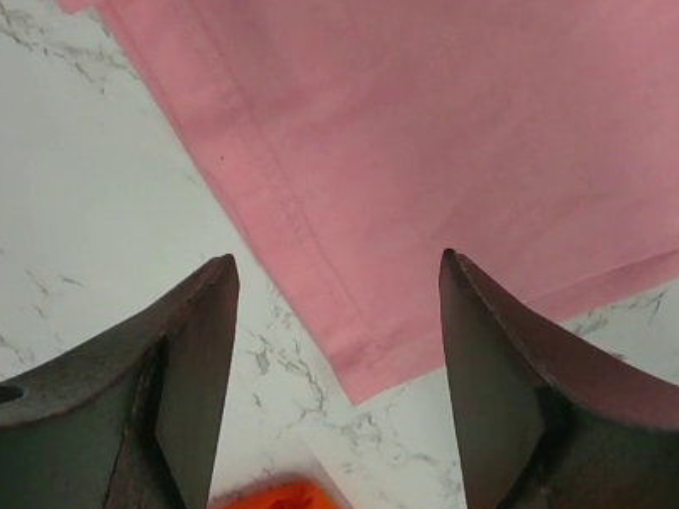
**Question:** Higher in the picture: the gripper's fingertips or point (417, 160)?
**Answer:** Point (417, 160).

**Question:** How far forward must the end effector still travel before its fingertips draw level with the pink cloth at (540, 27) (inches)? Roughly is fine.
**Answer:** 4 inches.

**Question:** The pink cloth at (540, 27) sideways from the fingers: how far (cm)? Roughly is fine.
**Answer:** Right: 7 centimetres.

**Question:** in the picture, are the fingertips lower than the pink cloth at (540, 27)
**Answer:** Yes.

